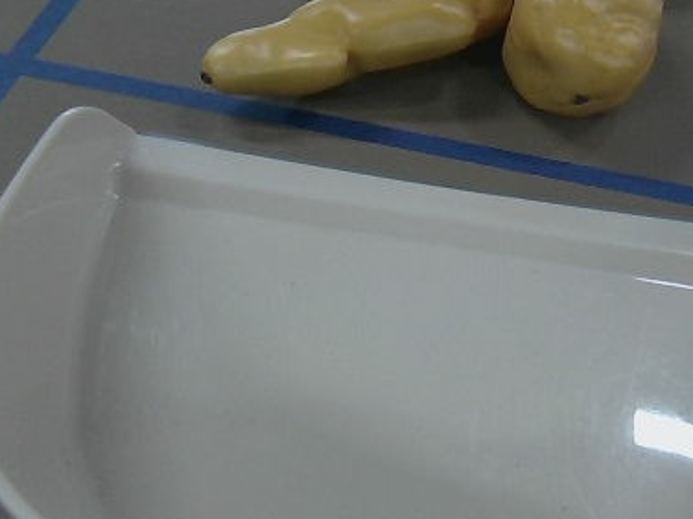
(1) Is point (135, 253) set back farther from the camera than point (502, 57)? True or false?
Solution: false
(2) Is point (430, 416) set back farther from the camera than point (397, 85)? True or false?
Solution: false
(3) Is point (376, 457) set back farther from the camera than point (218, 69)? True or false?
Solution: false
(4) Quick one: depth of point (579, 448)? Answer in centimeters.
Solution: Around 23 cm.
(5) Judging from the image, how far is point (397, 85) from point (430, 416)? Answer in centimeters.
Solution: The distance is about 14 cm.
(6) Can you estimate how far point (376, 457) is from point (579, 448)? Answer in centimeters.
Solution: Somewhere around 6 cm.
